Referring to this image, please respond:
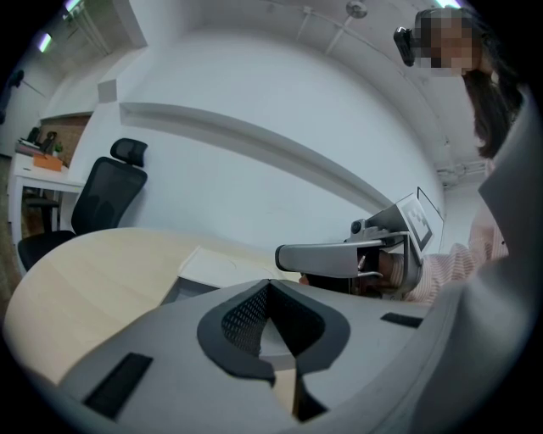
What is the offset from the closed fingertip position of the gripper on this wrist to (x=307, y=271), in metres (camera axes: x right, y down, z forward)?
(0.024, -0.004, -0.007)

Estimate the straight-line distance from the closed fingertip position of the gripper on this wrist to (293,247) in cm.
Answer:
2.8

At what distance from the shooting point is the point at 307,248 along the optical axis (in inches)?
4.20

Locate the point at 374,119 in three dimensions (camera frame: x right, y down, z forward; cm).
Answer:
(110.1, -101.2, 94.2)

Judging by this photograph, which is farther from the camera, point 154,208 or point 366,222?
point 154,208

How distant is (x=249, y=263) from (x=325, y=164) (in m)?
0.857

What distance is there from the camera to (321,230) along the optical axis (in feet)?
3.120

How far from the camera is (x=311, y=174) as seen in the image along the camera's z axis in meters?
0.926

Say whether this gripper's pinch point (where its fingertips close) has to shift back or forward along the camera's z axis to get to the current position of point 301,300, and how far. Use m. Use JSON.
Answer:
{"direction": "back", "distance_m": 0.039}

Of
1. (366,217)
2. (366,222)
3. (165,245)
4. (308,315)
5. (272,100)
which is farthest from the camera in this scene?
(366,217)

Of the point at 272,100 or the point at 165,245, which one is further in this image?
the point at 272,100

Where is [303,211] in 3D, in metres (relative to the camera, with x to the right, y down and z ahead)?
(0.239, -0.026, 0.920)

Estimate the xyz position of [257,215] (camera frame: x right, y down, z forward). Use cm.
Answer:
(-8.9, 0.5, 86.1)

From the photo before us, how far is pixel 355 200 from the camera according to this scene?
1.007 meters

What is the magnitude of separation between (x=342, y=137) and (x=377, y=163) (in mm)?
436

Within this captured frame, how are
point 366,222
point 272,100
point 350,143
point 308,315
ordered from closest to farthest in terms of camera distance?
point 308,315
point 366,222
point 272,100
point 350,143

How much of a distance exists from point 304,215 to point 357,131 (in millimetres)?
889

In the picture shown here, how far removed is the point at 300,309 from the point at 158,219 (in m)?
1.054

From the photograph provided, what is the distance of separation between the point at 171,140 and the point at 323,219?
1.312 meters

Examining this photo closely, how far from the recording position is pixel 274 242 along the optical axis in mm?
888

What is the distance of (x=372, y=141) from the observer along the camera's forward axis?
90.8cm

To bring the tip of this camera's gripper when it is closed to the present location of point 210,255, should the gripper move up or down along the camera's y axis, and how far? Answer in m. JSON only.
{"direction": "down", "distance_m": 0.052}

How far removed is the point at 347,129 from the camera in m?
0.841

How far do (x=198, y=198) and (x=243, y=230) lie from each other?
14.73 inches

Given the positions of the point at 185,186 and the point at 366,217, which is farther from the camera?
the point at 366,217

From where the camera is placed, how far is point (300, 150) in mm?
814

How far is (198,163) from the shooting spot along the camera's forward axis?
30.66 inches
